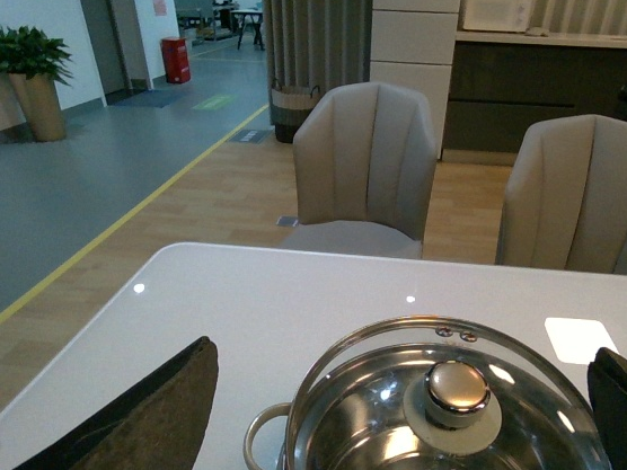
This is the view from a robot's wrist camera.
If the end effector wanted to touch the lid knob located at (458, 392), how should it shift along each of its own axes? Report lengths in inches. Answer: right by 2.3 inches, down by 6.2 inches, forward by 5.5 inches
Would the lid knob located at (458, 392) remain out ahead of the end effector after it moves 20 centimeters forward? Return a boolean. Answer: false
